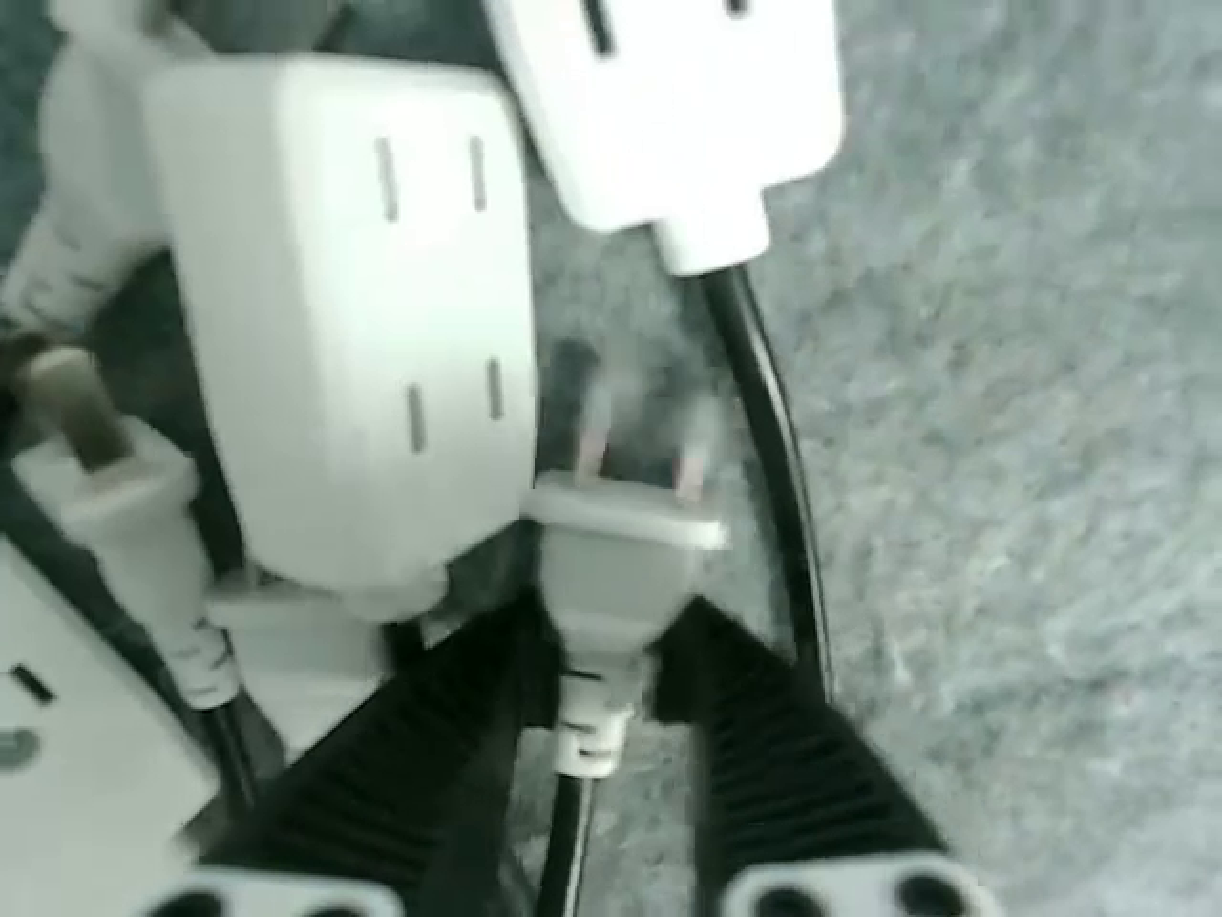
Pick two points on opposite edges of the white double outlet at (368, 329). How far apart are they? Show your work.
Actual size ~ 4.9 cm
Endpoints: (318, 56), (414, 575)
Size in pixels = sqrt((414 - 318)**2 + (575 - 56)**2) = 528 px
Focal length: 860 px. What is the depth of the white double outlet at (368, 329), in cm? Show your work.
Distance = focal length * actual size / size in pixels = 860 * 4.9 / 528 = 8.0 cm
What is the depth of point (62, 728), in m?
0.107
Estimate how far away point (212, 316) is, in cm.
8.1
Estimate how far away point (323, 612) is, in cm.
10.7
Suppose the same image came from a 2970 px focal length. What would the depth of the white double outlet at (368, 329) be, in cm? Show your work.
Distance = focal length * actual size / size in pixels = 2970 * 4.9 / 528 = 27.6 cm
